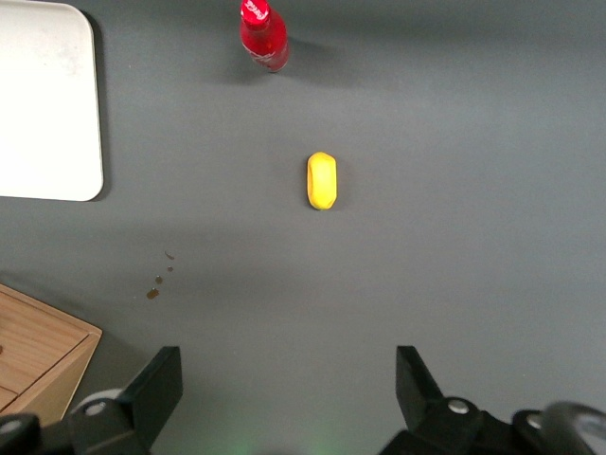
(1) What's the distance from my viewpoint to pixel column 102, row 25, in cm? A rough figure will do. Answer in JSON.
Solution: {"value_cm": 50}
(2) Less than 26cm between the lens and the coke bottle @ column 265, row 36? Answer in JSON.
Solution: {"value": false}
(3) What's the camera's distance to the tray @ column 47, row 104, in cm? A rough figure will do. Answer in JSON.
Solution: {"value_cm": 52}
(4) What is the depth value of pixel column 279, row 312, in cm? A rough figure will do. Answer in JSON.
Solution: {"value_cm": 61}
(5) I wonder if pixel column 183, row 331 is further away from the camera than pixel column 376, row 86. Answer in JSON.
Solution: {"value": true}
(6) When you look at this picture and think about how far things are from the camera, which would you say is nearer, pixel column 47, row 361 or pixel column 121, row 290? Answer in JSON.
Solution: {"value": "pixel column 47, row 361"}
(7) Looking at this photo, what's the depth of pixel column 124, row 236, in cm? A rough figure will do. Answer in JSON.
Solution: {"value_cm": 57}
(8) how far the tray @ column 47, row 104 from the coke bottle @ column 265, row 36
In cm, please. A rough figure will do. Answer in JSON.
Solution: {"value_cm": 36}
